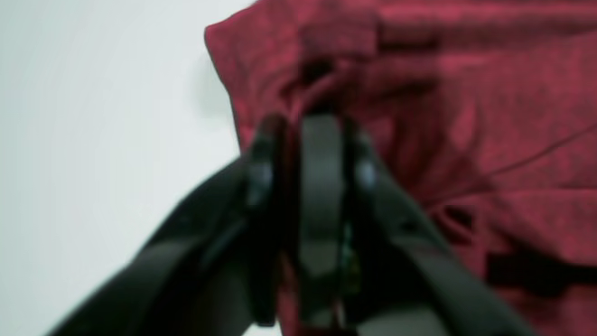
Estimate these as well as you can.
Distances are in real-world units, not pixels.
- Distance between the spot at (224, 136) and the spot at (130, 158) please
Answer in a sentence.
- The 3D distance between the spot at (224, 136) and the spot at (130, 158) comes to 63 millimetres.
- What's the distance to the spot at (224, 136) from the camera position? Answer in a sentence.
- Measured from the camera, the spot at (224, 136) is 252 millimetres away.
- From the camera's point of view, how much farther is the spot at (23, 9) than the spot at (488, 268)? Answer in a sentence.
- The depth of the spot at (23, 9) minus the depth of the spot at (488, 268) comes out to 145 millimetres.
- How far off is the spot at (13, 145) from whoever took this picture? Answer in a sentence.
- In camera coordinates, the spot at (13, 145) has a depth of 319 millimetres.
